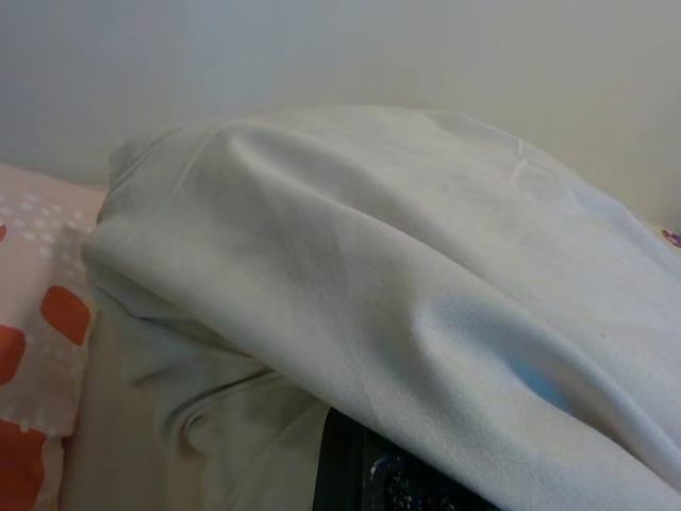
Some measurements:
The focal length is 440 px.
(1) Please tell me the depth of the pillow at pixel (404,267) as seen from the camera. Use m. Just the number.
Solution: 0.073
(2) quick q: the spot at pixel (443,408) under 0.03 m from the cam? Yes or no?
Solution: No.
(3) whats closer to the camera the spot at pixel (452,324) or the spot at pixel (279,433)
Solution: spot at pixel (452,324)
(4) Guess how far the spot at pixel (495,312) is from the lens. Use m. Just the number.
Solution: 0.068
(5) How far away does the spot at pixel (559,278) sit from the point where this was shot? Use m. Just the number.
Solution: 0.089
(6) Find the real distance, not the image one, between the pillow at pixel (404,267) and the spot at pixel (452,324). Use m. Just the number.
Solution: 0.012
